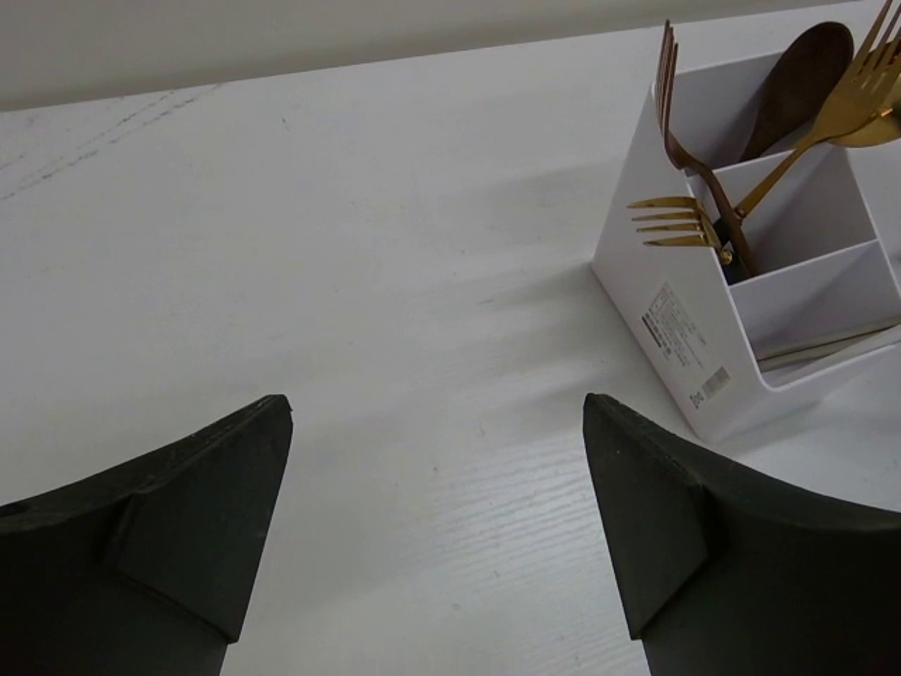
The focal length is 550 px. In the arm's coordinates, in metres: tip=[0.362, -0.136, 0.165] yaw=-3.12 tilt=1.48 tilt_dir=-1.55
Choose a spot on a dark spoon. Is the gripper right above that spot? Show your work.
Dark spoon: pixel (796, 78)
Spot straight below the gripper: (433, 548)
Error right in the image ≈ 0.181 m
Error up in the image ≈ 0.195 m
Image right, in the arm's axes = (cos(yaw), sin(yaw)) = (cos(-3.12), sin(-3.12)) = (-1.000, -0.022)
Image up, in the arm's axes = (-sin(yaw), cos(yaw)) = (0.022, -1.000)
Move = error right × image right + error up × image up = 0.181 × (-1.000, -0.022) + 0.195 × (0.022, -1.000) = (-0.177, -0.199) m
Target = tip + move = (0.362, -0.136) + (-0.177, -0.199) = (0.185, -0.335) m
Length of the move = √((-0.177)² + (-0.199)²) = 0.266 m
Lined up (within 0.02 m)? 0.266 ≥ 0.02, so no
